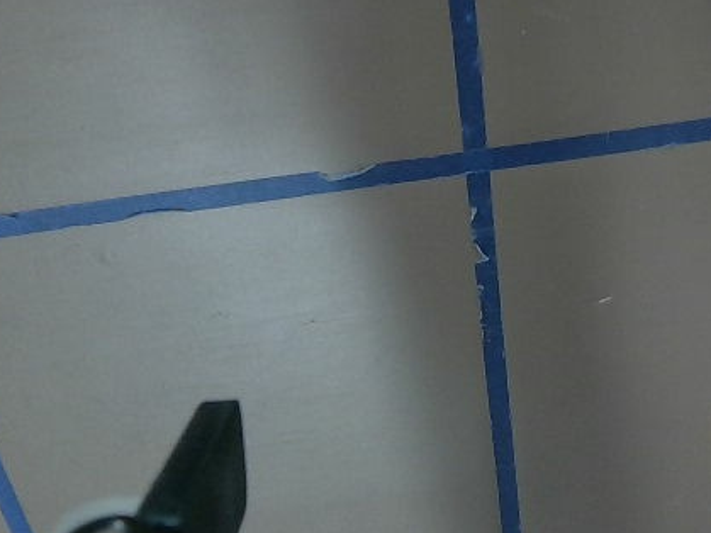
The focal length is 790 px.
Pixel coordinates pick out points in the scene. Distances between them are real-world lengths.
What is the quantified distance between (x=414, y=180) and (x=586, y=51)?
0.085 metres

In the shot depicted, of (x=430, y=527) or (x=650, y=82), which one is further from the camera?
(x=430, y=527)

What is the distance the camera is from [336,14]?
11.59 inches

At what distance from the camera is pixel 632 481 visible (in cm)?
39.2

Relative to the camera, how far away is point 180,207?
330mm

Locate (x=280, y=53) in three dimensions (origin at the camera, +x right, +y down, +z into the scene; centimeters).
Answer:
(-2.8, -8.1, 30.1)

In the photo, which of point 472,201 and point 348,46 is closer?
point 348,46

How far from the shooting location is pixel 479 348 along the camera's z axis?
0.359m

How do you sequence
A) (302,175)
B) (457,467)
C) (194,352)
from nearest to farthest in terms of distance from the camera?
(302,175), (194,352), (457,467)

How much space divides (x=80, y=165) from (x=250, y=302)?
8.9cm

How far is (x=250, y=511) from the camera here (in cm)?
40.1

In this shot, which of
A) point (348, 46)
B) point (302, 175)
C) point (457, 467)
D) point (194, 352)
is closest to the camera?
point (348, 46)

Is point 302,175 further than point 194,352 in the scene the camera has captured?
No

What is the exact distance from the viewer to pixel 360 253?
0.338 meters

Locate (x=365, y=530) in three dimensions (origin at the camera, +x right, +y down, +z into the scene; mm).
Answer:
(6, 132, 407)

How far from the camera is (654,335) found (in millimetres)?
354

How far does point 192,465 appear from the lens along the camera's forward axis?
0.123 m

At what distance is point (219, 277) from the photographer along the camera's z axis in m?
0.344

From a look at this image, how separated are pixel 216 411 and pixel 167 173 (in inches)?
7.90

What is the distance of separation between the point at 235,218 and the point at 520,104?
0.410 ft

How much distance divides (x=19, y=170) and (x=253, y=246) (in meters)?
0.096

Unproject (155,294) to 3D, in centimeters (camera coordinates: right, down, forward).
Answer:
(-8.5, 1.2, 34.8)

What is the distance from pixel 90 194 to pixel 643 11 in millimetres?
230
